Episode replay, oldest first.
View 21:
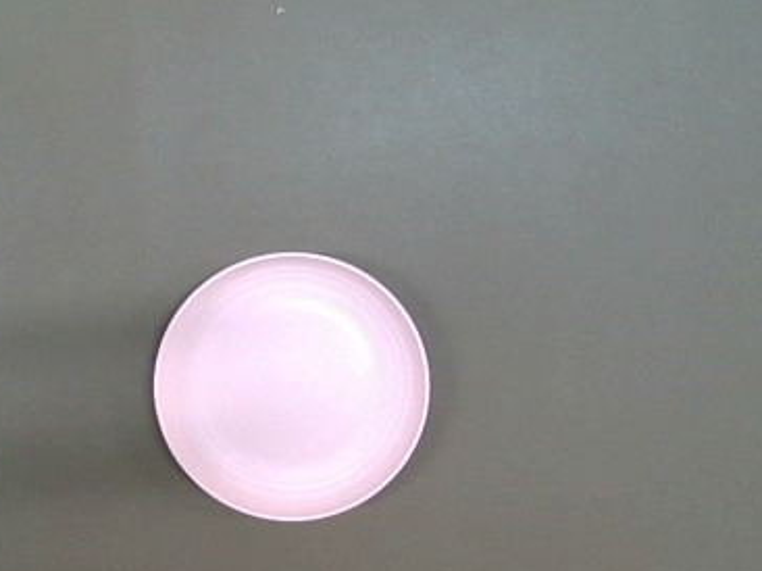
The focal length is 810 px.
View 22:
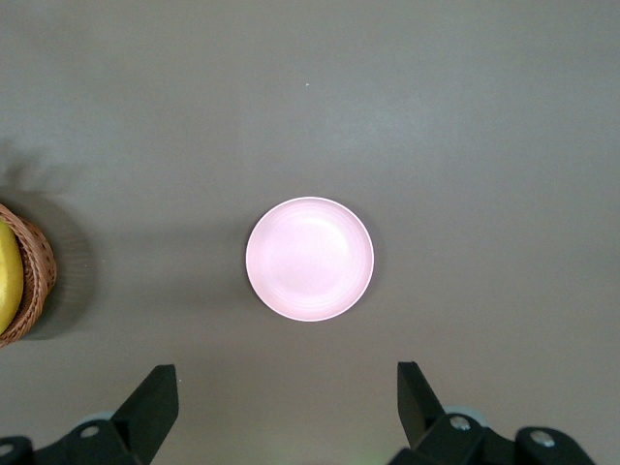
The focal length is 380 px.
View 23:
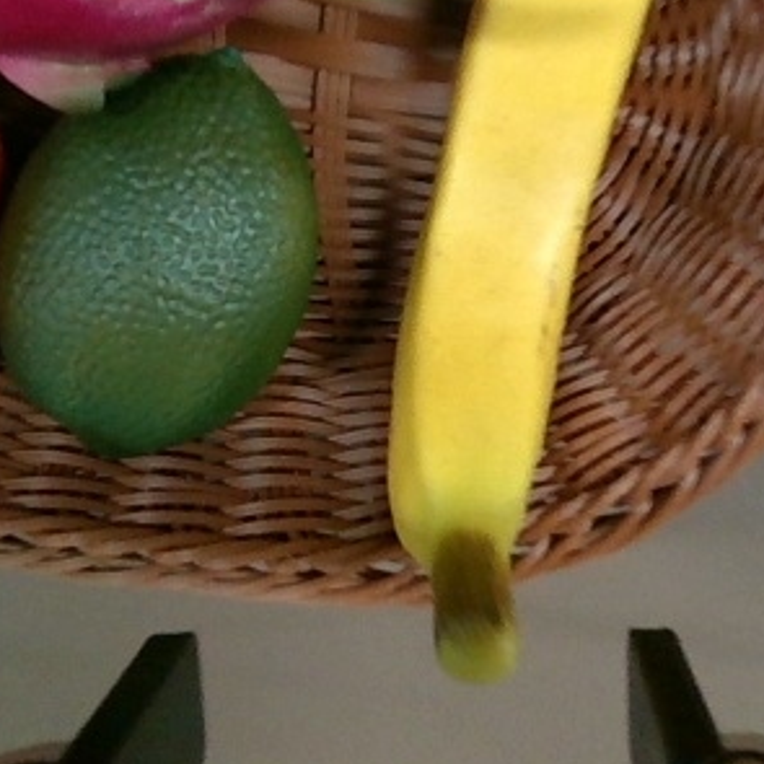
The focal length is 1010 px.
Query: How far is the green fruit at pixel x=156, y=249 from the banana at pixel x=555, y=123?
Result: 3.2 in
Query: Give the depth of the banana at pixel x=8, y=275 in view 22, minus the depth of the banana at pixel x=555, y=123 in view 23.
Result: 13.8 in
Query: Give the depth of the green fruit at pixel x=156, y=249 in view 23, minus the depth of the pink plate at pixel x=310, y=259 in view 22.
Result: -15.6 in
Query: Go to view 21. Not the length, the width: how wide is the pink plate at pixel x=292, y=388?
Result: 7.8 in
